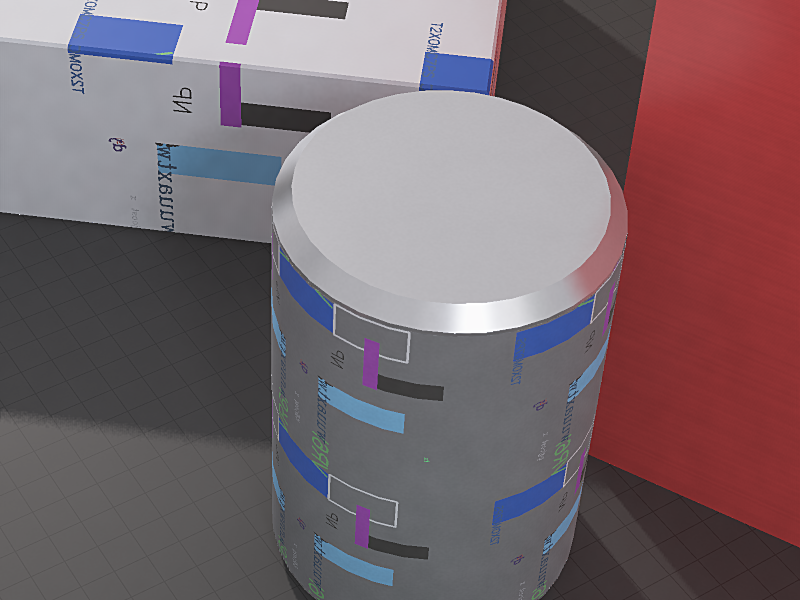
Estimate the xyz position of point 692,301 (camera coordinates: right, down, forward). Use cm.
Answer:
(6.7, 0.0, 43.9)

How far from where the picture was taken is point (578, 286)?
1.246 feet

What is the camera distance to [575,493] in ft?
1.438

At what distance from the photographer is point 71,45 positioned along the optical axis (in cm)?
49.9

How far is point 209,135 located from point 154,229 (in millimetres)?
41

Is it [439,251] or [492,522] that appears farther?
[492,522]

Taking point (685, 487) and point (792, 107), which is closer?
point (792, 107)

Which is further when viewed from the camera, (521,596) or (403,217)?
(521,596)

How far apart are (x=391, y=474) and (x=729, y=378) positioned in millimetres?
93

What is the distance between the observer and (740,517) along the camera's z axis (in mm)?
477

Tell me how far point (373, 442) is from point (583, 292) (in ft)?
0.182

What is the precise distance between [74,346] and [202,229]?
0.177 ft

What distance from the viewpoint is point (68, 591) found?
453 mm

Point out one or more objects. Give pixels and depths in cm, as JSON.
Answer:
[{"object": "can", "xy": [437, 346], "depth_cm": 37.4}]

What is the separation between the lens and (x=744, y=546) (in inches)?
18.59

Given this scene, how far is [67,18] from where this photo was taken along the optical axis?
1.664 feet

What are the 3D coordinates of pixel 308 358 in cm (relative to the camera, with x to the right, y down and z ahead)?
(-1.9, 1.2, 39.6)

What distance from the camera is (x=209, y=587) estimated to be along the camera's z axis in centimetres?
45.6
